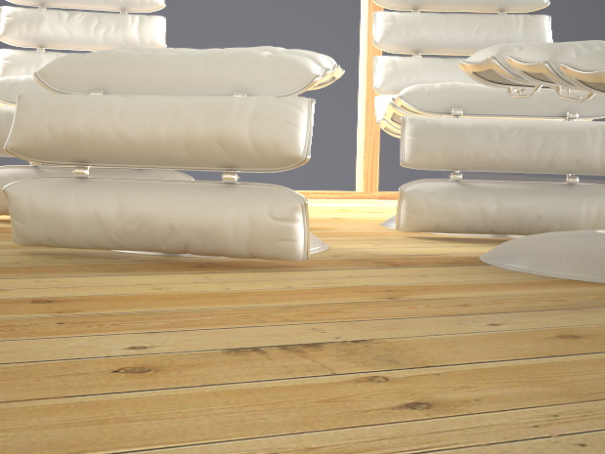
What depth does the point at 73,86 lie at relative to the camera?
1.63 metres

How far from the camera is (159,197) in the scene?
4.95ft

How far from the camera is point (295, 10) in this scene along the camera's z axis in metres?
3.74

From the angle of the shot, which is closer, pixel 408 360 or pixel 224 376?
pixel 224 376

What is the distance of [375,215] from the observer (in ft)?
9.67

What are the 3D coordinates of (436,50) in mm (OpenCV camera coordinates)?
(430, -568, 2785)

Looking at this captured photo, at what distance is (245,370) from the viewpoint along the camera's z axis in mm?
817

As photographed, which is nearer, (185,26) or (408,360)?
(408,360)

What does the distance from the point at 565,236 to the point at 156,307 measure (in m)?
0.91

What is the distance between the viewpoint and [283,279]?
4.58 ft

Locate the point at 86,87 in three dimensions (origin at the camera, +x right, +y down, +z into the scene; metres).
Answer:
(-0.42, -0.27, 1.63)

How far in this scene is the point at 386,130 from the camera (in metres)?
2.61

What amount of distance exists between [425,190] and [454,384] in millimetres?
1367

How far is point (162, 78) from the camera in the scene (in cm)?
161

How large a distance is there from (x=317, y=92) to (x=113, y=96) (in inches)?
92.7

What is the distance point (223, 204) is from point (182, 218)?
8 cm

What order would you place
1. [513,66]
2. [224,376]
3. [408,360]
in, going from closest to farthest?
[224,376]
[408,360]
[513,66]

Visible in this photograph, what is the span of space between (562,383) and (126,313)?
1.66 ft

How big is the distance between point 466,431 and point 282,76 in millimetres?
1007

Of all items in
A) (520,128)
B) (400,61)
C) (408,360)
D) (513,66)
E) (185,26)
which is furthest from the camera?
(185,26)

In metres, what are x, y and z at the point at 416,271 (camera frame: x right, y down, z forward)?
(0.20, 0.08, 1.55)

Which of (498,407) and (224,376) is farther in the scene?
(224,376)

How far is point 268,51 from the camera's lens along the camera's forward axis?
1748 mm
